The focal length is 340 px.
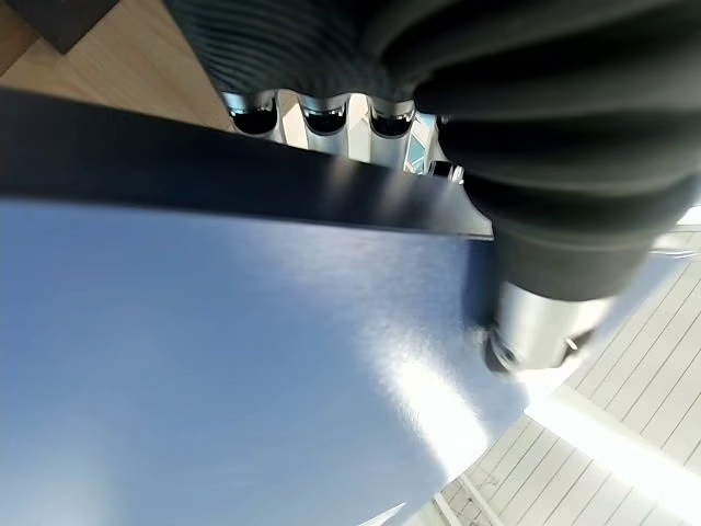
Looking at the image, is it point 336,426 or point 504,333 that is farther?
point 336,426

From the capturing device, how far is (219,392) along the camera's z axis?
7.8 centimetres

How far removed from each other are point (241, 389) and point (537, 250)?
0.237ft

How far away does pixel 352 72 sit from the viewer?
7.4cm

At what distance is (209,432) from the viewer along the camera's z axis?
0.086 meters

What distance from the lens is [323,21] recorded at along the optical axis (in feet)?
0.203

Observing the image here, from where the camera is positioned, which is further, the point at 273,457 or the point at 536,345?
the point at 273,457

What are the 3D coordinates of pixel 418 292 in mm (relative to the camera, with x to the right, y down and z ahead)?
(15, 3, 88)

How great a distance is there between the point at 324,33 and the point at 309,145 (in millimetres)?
93

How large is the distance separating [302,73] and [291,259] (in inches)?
1.73

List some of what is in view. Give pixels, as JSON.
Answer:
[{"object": "folder", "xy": [218, 393]}]

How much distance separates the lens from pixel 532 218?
0.063 metres

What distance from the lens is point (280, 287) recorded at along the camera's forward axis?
6.8 centimetres

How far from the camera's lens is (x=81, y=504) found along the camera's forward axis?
0.268ft

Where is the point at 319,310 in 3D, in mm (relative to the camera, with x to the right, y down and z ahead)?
(-9, 7, 78)

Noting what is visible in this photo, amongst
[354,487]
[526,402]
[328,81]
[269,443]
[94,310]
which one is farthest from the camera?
[526,402]

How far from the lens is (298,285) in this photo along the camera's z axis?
70 mm

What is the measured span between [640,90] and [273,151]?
0.222ft
